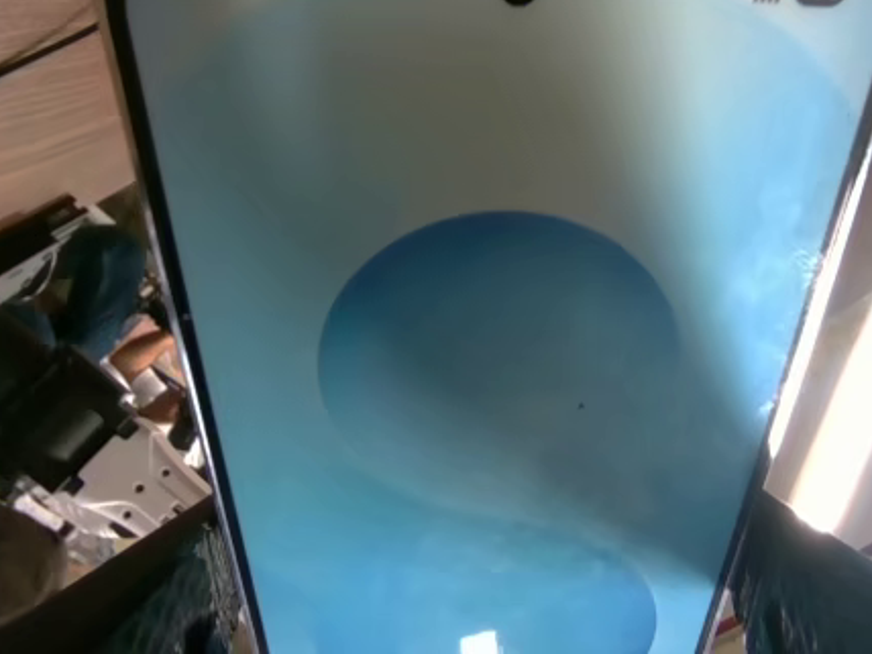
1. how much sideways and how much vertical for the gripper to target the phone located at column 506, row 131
right 2 mm, up 58 mm
